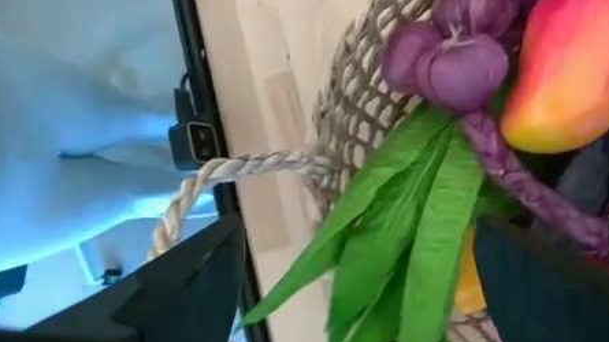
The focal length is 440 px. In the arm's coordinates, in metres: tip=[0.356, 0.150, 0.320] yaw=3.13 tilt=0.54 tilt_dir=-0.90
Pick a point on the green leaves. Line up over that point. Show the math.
Green leaves: pixel (418, 226)
Where the gripper would land: (432, 199)
Gap right in the image ≈ -0.009 m
Gap up in the image ≈ -0.015 m
Image right, in the arm's axes = (cos(yaw), sin(yaw)) = (cos(3.13), sin(3.13)) = (-1.000, 0.012)
Image up, in the arm's axes = (-sin(yaw), cos(yaw)) = (-0.012, -1.000)
Move = gap right · image right + gap up · image up = -0.009 · (-1.000, 0.012) + (-0.015) · (-0.012, -1.000) = (0.009, 0.015) m
Goal = tip + move = (0.356, 0.150) + (0.009, 0.015) = (0.365, 0.165) m
Length of the move = √(0.009² + 0.015²) = 0.017 m
Lined up to begin with (within 0.02 m)? 0.017 < 0.02, so yes
